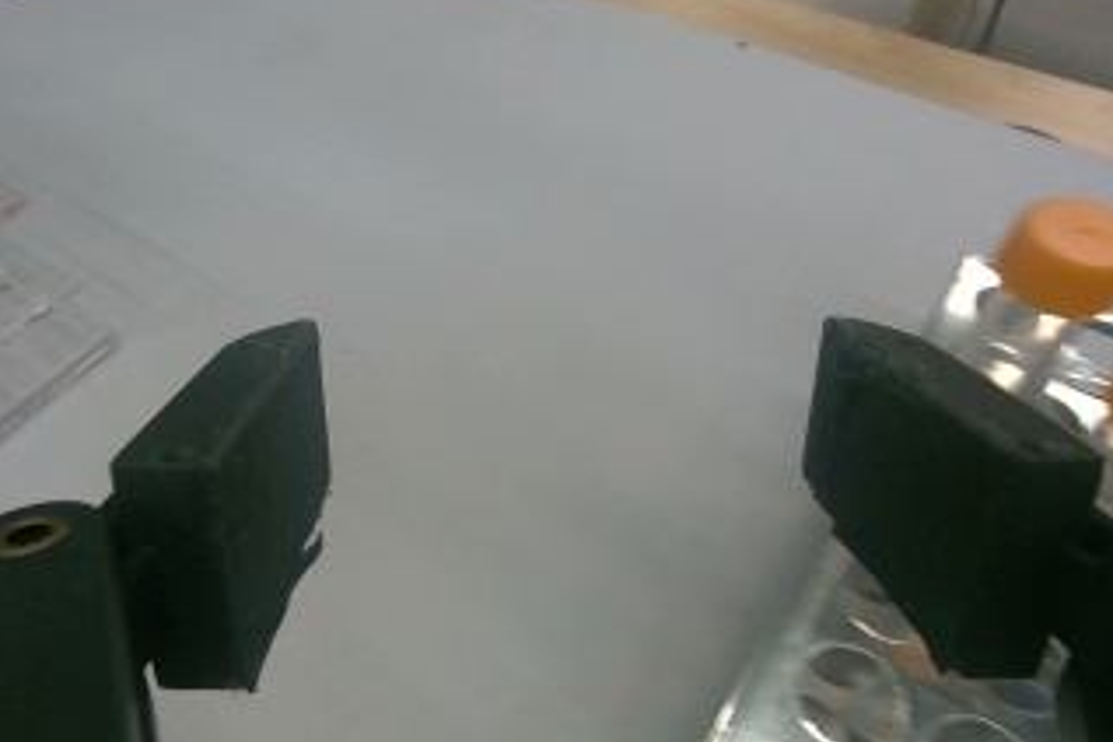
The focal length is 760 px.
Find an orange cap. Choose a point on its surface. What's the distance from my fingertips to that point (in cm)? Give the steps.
Where the fingertips would meet: at (573, 421), depth ≈ 11.2 cm
Orange cap: at (1072, 257), depth ≈ 12.6 cm
Forward = object depth − fingertip depth = 12.6 − 11.2 = 1.4 cm
Right of the fingertips ≈ 8.4 cm
Down from the fingertips ≈ -2.7 cm
Distance = √(forward² + right² + down²) = √(1.4² + 8.4² + (-2.7)²) = 8.9 cm
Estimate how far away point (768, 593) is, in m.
0.224
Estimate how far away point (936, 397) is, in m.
0.078
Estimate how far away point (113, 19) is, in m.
0.441
